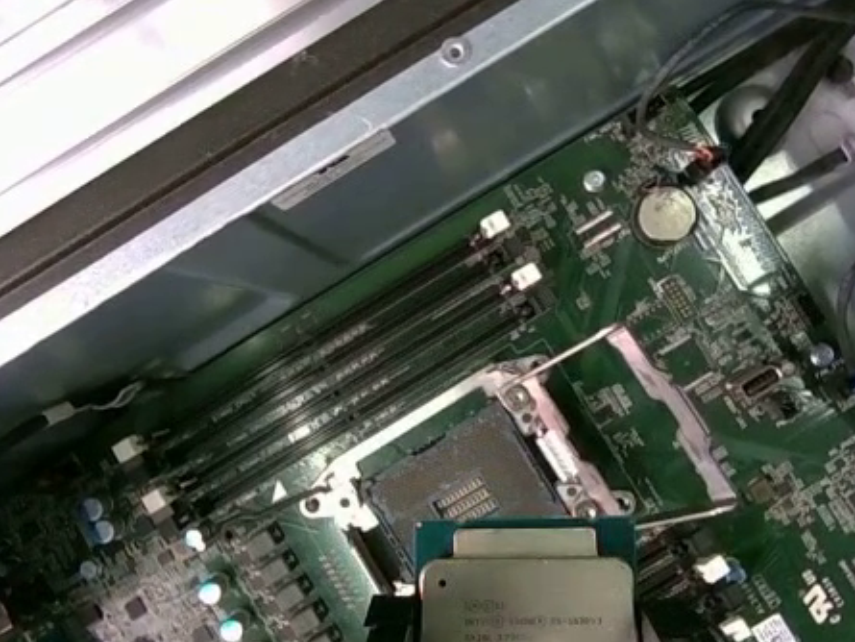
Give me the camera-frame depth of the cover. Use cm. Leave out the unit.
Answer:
26.2
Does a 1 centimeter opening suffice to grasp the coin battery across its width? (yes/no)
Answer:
no
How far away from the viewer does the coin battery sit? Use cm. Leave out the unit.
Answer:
26.7
